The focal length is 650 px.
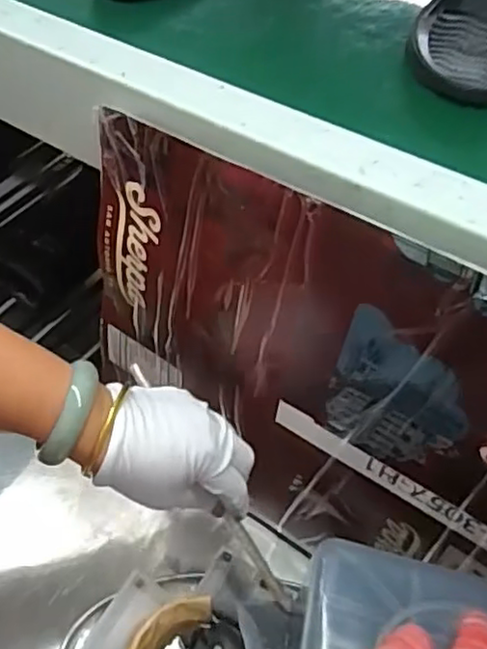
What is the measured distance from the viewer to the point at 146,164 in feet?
1.334

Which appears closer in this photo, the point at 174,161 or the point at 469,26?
the point at 174,161

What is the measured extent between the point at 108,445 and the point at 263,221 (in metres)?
0.163

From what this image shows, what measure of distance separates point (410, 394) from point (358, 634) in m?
0.128

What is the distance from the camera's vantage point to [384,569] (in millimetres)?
372

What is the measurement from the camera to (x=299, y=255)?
38.3cm

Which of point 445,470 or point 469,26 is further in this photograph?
point 469,26

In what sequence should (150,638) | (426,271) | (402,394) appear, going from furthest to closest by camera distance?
1. (150,638)
2. (402,394)
3. (426,271)

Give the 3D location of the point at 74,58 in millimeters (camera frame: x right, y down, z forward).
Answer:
(-113, -177, 409)

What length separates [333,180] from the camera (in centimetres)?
36.0

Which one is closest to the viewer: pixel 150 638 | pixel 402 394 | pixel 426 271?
pixel 426 271

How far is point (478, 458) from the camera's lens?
1.260ft

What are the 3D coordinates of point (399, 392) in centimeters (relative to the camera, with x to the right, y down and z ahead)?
(8.3, 3.8, 38.9)

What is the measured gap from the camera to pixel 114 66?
0.404m

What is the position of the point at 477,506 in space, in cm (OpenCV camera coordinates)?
(12.9, 10.4, 40.7)

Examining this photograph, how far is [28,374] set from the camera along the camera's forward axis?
0.375 meters

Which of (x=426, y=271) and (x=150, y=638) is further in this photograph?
(x=150, y=638)

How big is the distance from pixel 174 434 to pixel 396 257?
167 mm

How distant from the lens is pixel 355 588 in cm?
36.4

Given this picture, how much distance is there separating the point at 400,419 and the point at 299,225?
0.423 ft

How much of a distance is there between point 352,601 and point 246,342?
0.164 m

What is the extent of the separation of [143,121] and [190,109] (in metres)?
0.030

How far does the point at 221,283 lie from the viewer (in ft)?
1.402
